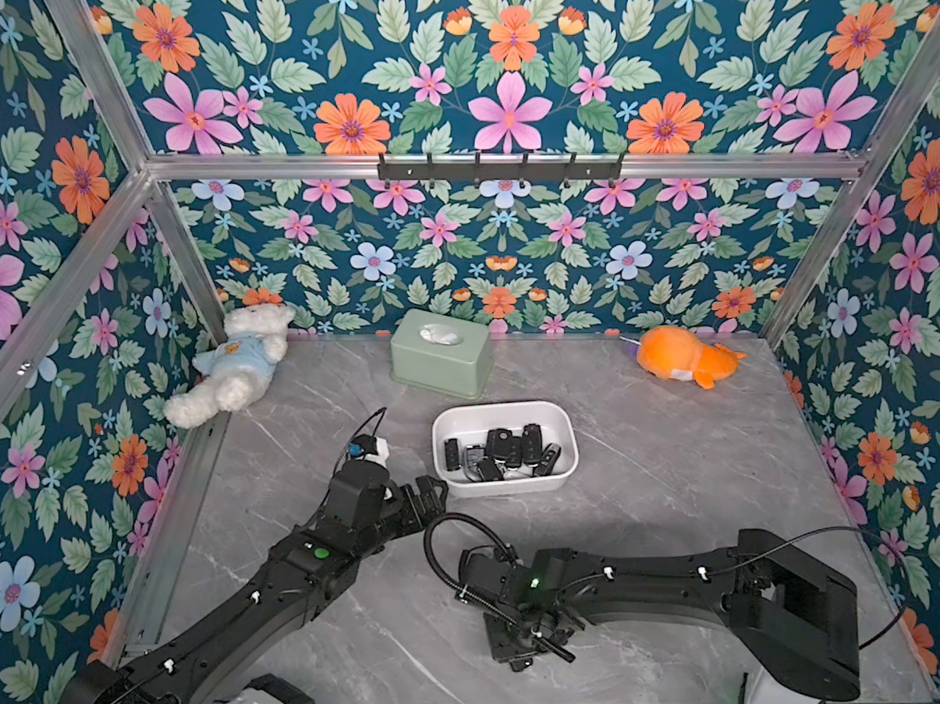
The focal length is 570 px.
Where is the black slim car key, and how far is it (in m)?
(549, 456), 1.017 m
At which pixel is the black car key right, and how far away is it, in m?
(533, 441), 1.020 m
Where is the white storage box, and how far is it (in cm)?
(501, 447), 102.1 cm
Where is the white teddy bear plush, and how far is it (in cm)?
(240, 367), 107.2 cm
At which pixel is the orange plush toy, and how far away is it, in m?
(665, 351), 1.104 m
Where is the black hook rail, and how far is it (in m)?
(478, 172), 0.935 m
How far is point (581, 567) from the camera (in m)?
0.595
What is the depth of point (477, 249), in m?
1.100
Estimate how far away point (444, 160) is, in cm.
96.6
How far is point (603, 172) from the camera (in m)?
0.937
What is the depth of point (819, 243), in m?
1.055
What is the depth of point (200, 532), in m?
0.953
